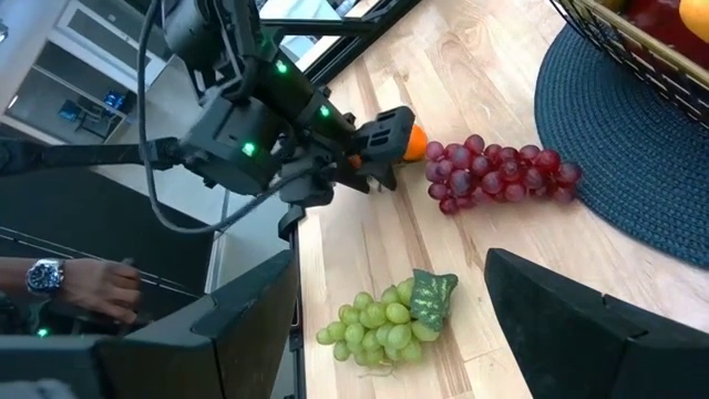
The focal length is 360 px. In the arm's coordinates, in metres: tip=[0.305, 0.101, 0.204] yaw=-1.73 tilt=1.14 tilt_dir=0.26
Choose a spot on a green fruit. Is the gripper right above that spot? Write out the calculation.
Green fruit: pixel (397, 311)
Going straight down, the gripper lands at: (583, 366)
Error right in the image ~ -0.114 m
Error up in the image ~ 0.050 m
Image right, in the arm's axes = (cos(yaw), sin(yaw)) = (cos(-1.73), sin(-1.73)) = (-0.159, -0.987)
Image up, in the arm's axes = (-sin(yaw), cos(yaw)) = (0.987, -0.159)
Move = error right * image right + error up * image up = -0.114 * (-0.159, -0.987) + 0.050 * (0.987, -0.159) = (0.067, 0.105) m
New position = tip + move = (0.305, 0.101) + (0.067, 0.105) = (0.372, 0.206) m
Length of the move = sqrt(0.067**2 + 0.105**2) = 0.125 m
Lined up (within 0.02 m)? 0.125 >= 0.02, so no
